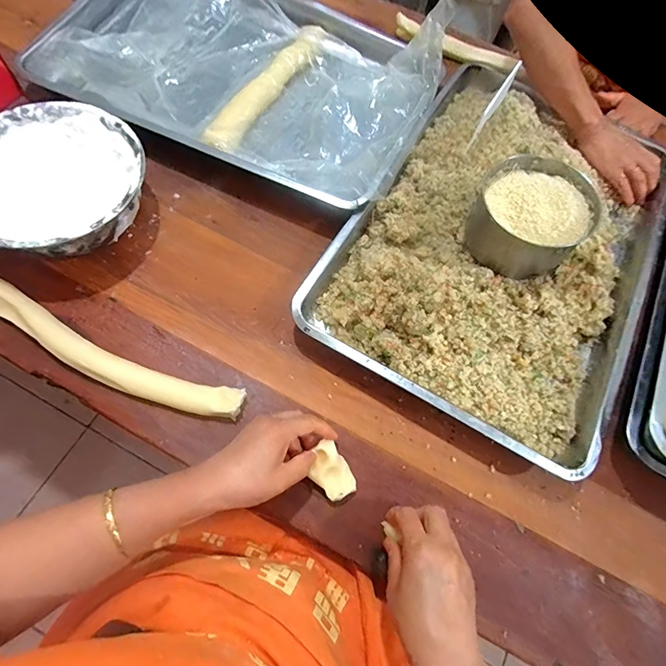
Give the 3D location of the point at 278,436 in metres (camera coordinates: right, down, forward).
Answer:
(-0.053, 0.101, 0.376)

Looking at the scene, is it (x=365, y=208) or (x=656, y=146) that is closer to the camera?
(x=365, y=208)

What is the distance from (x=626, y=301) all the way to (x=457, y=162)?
30.1 cm

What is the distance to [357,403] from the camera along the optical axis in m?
0.478

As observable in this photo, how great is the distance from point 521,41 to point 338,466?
666mm

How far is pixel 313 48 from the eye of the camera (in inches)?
26.33

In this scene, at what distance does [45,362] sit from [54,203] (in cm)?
19.2

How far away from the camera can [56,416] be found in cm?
106.6

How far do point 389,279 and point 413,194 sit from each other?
0.487ft

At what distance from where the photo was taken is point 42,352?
467 mm

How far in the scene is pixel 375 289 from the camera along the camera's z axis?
0.491m

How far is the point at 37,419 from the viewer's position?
1.064 metres

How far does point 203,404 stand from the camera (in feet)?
1.474

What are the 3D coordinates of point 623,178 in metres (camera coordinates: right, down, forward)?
(0.455, -0.241, 0.603)

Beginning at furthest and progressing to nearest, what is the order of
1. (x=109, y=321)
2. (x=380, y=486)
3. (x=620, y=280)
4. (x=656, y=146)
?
(x=656, y=146)
(x=620, y=280)
(x=109, y=321)
(x=380, y=486)

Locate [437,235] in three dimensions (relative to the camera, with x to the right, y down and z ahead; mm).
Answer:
(152, -141, 560)

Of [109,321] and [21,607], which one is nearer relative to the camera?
[21,607]

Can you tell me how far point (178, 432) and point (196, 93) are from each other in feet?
1.808

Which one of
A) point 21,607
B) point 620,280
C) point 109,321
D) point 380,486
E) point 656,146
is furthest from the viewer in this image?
point 656,146

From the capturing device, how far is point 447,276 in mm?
494

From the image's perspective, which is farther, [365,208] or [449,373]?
[365,208]

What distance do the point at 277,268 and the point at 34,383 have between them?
0.976 metres

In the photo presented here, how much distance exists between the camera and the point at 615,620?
1.375 ft
